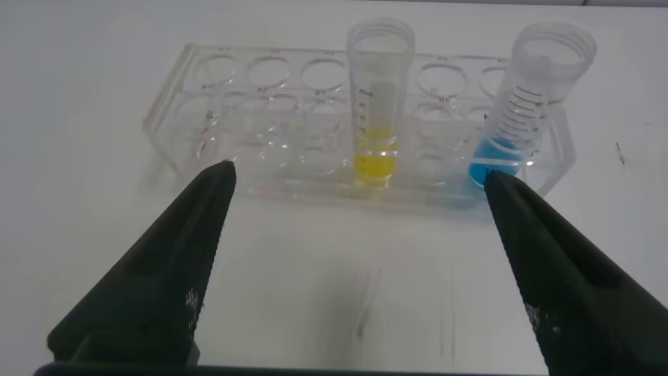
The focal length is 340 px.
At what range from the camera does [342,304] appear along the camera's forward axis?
21.4cm

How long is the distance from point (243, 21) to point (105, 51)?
0.157 meters

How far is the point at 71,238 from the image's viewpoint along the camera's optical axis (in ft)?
0.840

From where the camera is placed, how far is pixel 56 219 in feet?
0.874

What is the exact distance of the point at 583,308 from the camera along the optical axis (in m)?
0.071

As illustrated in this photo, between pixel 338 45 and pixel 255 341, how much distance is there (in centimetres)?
28.4

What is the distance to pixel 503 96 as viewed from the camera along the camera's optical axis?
0.549 ft

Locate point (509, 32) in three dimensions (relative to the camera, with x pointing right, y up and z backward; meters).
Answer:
(0.178, 0.159, -0.336)

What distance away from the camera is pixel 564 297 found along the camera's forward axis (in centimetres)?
7.7

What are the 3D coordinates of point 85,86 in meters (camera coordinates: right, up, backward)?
(-0.255, 0.109, -0.347)

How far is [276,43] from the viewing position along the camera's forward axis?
360 mm

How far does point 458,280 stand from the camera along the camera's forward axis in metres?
0.216

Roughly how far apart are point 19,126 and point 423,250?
391 mm

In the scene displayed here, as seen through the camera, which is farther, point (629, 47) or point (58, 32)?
point (58, 32)

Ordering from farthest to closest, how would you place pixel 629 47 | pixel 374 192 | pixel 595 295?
pixel 629 47
pixel 374 192
pixel 595 295

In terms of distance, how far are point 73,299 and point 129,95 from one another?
199 millimetres

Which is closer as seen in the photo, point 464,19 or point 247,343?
point 247,343

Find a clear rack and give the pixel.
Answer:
(261, 115)
